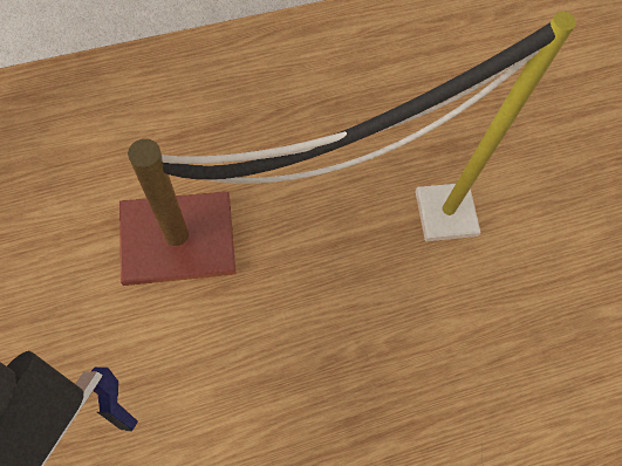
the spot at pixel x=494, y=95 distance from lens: 80.5 cm
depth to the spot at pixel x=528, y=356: 68.5 cm
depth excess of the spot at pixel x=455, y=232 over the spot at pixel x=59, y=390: 23.5 cm
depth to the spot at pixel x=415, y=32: 83.5 cm
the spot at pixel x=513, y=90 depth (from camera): 50.8 cm
